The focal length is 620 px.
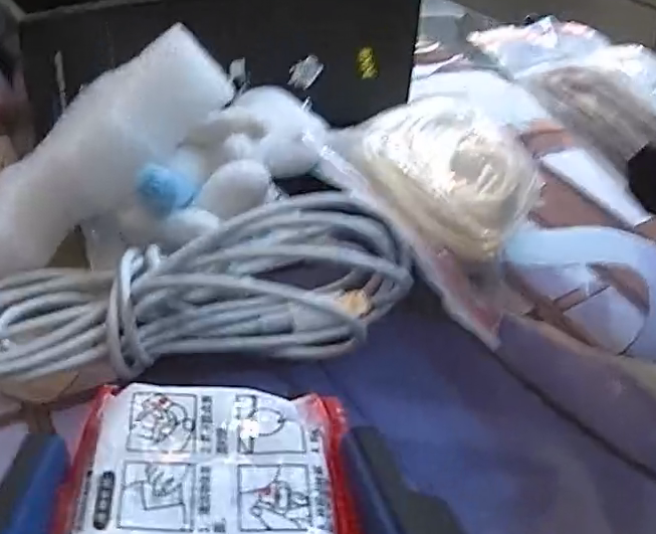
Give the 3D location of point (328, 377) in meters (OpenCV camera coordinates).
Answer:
(0.000, 0.029, 0.163)

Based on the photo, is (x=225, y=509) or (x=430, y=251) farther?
(x=430, y=251)

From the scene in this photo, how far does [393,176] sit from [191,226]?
5.6 centimetres

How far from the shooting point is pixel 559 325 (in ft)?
0.629

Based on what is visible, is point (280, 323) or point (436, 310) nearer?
point (280, 323)

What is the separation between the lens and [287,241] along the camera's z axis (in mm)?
149

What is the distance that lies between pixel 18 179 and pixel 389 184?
0.349 feet

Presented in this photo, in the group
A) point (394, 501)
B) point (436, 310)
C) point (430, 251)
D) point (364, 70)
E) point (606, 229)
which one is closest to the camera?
point (394, 501)

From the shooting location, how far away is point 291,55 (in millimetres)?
238

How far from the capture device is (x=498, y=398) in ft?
0.539

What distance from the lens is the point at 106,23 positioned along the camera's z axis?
0.609 feet

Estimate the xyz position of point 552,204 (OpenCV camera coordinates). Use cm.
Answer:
(9.8, -2.7, 25.4)

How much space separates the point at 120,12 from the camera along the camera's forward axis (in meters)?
0.186

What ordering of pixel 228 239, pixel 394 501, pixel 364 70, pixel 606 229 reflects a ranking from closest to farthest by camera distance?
1. pixel 394 501
2. pixel 228 239
3. pixel 606 229
4. pixel 364 70

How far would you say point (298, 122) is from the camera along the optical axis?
8.31 inches

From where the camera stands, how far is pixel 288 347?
159 mm

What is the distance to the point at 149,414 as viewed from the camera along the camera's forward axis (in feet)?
0.366

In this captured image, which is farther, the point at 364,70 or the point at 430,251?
the point at 364,70

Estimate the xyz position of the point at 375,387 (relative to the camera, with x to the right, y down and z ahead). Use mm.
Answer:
(13, 32, 162)

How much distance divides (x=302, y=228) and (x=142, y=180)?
1.71 inches

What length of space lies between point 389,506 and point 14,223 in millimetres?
131

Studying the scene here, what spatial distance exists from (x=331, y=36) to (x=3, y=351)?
17.7cm

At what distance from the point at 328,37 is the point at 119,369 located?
0.542ft
